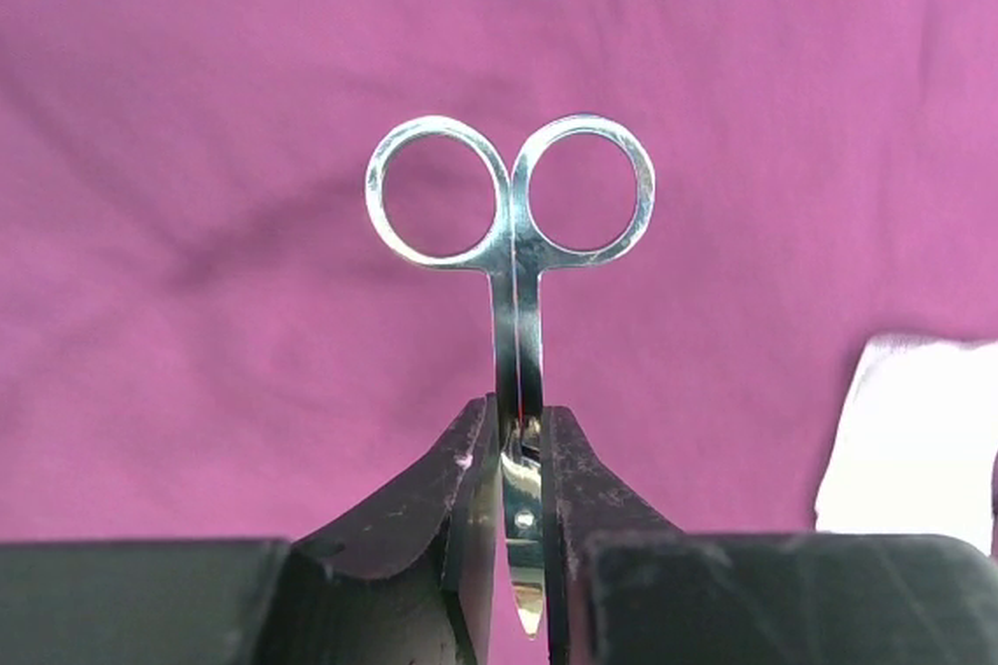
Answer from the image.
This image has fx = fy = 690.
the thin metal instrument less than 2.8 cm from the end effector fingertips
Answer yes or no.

no

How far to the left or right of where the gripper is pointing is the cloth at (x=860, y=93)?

right: 8.3 cm

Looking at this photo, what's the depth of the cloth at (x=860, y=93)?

16.7 cm

